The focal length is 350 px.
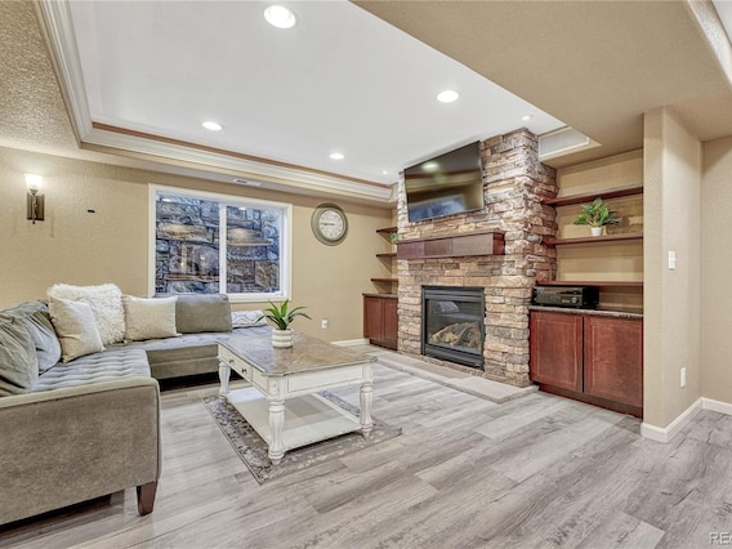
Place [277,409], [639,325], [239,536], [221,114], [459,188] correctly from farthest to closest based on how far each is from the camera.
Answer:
[459,188]
[221,114]
[639,325]
[277,409]
[239,536]

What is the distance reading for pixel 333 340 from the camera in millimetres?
5471

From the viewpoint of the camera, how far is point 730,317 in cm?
269

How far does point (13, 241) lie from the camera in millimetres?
3518

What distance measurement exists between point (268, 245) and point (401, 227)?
1.90 m

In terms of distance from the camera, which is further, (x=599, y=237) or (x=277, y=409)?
(x=599, y=237)

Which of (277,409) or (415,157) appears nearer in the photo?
(277,409)

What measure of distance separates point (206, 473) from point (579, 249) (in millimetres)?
3663

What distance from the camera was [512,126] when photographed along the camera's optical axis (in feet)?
11.1

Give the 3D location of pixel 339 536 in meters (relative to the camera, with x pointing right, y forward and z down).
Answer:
(-0.11, 1.50, 1.11)

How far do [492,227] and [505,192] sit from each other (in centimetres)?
37

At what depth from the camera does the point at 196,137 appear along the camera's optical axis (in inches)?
151

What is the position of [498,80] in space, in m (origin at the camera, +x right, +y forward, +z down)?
(0.77, 2.01, -1.12)

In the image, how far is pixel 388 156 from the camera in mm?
4316

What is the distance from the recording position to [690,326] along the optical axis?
105 inches

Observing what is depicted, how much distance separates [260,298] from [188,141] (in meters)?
2.09

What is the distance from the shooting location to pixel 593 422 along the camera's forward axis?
263 centimetres

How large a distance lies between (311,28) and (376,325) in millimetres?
4114

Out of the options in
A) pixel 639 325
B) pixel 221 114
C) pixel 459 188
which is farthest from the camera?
pixel 459 188

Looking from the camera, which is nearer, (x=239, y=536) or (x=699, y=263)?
(x=239, y=536)

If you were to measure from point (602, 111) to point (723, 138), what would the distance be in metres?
1.24

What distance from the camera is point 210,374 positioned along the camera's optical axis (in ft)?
12.9

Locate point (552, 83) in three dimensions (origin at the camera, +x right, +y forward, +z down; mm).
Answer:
(1093, 2026, -1119)
